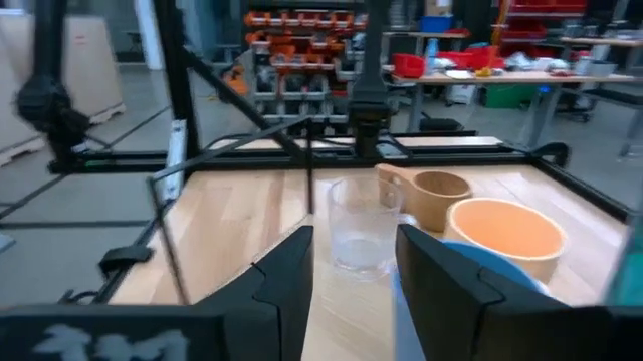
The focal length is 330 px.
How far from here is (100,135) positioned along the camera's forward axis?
3.234 metres

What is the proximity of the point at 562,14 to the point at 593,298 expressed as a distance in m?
4.995

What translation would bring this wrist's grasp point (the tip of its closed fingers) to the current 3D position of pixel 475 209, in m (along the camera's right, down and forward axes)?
(0.128, 0.006, 0.184)

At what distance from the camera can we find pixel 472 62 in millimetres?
2399

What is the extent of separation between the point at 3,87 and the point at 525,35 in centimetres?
553.7

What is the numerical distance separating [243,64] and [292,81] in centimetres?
45.2

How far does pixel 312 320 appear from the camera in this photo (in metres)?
0.285

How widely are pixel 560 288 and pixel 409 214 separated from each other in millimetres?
205

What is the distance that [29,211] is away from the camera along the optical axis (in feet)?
6.744

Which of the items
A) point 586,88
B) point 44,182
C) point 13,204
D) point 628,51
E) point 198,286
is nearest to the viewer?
point 198,286

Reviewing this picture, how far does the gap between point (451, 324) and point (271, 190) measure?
0.536 m

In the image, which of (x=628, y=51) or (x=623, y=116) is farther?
(x=623, y=116)

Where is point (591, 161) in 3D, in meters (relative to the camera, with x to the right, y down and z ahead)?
(2.347, -0.173, 2.808)

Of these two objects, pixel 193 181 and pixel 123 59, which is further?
pixel 123 59

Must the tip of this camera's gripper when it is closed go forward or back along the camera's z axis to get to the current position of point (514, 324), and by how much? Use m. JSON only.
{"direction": "back", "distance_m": 0.060}

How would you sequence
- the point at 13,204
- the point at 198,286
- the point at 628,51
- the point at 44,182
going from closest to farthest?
the point at 198,286 < the point at 13,204 < the point at 44,182 < the point at 628,51

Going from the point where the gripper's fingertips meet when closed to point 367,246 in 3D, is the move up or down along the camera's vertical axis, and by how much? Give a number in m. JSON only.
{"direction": "down", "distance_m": 0.049}

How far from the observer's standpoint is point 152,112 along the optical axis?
157.05 inches

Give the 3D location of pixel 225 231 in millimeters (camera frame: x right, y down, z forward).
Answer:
(-144, 73, 477)

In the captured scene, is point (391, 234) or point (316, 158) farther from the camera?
point (316, 158)

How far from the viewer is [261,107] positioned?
2.200 m

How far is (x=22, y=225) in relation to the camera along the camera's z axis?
1.867 metres

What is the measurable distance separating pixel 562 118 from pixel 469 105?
108.6 centimetres

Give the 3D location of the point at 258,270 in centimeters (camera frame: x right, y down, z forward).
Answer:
(-1.4, 2.0, 7.2)

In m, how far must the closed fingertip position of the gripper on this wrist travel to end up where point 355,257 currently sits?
0.241

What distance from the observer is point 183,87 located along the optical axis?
57.8 cm

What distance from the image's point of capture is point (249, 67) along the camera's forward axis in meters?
2.248
